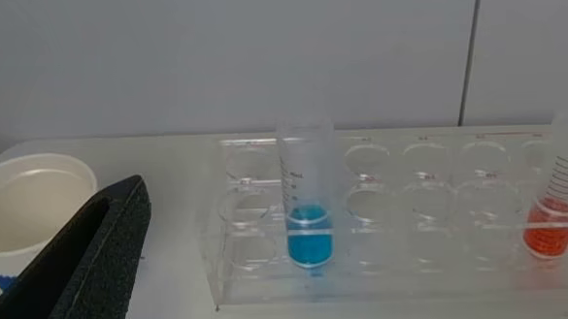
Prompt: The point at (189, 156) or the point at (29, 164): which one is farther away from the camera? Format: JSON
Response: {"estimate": "point at (189, 156)"}

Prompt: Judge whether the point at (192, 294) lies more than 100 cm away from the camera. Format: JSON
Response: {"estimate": false}

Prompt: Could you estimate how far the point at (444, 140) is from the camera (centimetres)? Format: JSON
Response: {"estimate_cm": 50.9}

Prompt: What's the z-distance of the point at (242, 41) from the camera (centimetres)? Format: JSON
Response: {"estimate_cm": 48.7}

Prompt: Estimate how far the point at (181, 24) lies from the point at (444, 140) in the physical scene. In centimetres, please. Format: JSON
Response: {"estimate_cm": 22.5}

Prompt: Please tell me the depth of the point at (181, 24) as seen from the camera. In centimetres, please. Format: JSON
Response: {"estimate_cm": 48.1}

